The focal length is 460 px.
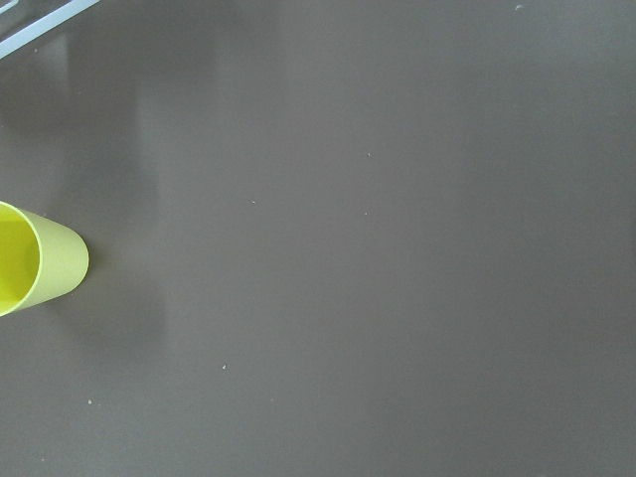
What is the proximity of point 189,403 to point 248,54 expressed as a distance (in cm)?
28.0

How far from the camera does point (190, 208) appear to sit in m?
0.36

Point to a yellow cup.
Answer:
[35, 259]

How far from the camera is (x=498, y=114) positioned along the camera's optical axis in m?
0.37

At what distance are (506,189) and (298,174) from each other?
0.16 metres

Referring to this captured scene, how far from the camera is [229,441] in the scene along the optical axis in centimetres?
35.8

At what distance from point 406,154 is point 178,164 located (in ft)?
0.59

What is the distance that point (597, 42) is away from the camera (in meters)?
0.37

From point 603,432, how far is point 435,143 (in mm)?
261

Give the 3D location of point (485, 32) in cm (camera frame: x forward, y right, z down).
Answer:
(37.0, 13.4, -16.7)

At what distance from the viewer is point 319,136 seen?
0.37 meters

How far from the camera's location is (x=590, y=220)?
0.36 meters

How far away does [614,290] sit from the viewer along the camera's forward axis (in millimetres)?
361

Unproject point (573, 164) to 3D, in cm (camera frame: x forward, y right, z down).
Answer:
(36.5, 20.2, -6.1)

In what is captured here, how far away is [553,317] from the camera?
0.36 meters
